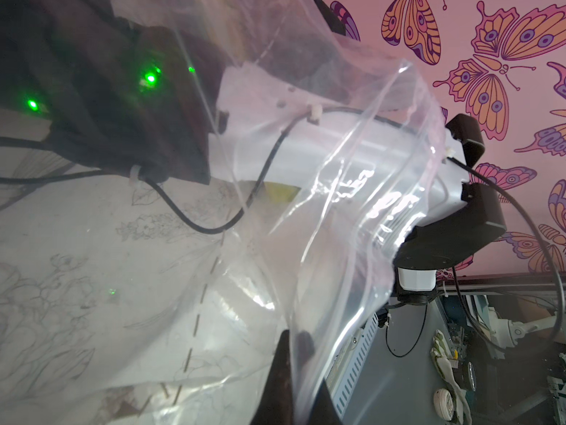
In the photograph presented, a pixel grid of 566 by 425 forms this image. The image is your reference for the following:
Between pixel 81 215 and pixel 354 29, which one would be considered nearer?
pixel 81 215

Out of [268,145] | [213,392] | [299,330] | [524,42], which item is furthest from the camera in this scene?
[524,42]

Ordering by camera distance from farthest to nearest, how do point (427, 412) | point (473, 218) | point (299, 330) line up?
point (427, 412) > point (473, 218) > point (299, 330)

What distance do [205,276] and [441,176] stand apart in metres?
0.276

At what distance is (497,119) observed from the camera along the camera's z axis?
526 millimetres

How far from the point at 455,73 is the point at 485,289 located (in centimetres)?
55.2

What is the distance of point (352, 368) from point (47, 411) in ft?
1.394

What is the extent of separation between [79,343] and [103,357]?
0.024 metres

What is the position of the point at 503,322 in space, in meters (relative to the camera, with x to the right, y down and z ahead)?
(0.979, 0.452, 1.038)

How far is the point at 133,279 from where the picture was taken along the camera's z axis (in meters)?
0.267

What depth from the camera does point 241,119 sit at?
0.140m

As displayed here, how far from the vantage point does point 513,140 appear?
0.524 metres

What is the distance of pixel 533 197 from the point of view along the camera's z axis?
1.780 ft

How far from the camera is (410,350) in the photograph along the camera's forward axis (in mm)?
615

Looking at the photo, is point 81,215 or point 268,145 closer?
point 268,145

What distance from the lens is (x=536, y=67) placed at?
45.6cm

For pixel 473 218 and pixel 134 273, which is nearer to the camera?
pixel 473 218

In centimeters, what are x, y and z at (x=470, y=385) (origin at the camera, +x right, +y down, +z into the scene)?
(53.1, 45.5, 67.2)

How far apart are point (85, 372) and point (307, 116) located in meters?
0.279

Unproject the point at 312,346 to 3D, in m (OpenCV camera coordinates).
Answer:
(0.010, 0.042, 0.083)

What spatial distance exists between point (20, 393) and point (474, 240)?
0.371 meters

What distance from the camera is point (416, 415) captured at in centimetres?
56.8

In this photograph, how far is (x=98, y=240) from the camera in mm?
254
